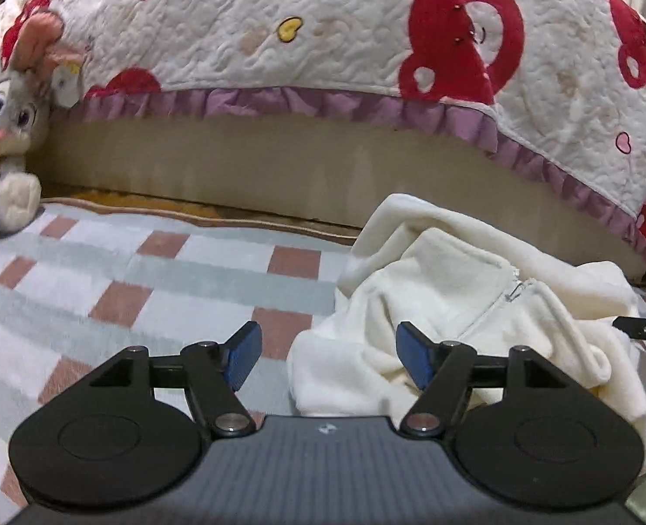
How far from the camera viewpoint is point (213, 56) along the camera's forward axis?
395 mm

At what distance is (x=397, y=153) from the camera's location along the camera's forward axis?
47.2 cm

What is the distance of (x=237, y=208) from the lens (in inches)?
22.41

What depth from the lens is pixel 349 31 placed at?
366 millimetres

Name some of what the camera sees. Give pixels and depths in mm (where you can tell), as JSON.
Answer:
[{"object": "stuffed rabbit", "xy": [10, 114]}, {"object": "bedspread", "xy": [321, 40], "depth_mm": 373}]

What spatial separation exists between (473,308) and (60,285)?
50.5 cm

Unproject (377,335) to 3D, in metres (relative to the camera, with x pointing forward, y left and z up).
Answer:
(0.257, -0.044, -0.060)

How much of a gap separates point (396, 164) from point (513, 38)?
28.6 cm

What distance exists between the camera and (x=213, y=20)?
36.8 centimetres

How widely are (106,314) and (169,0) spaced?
1.604 ft

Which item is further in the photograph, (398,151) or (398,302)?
(398,151)

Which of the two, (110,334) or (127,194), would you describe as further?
(127,194)

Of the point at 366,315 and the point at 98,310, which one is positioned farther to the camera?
the point at 98,310

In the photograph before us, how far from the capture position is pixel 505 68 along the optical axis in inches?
13.99

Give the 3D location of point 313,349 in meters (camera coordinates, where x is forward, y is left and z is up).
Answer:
(0.258, 0.008, -0.071)

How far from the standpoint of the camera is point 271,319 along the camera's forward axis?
374 millimetres

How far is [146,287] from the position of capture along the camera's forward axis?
1.252ft

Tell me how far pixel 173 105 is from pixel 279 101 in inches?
7.33
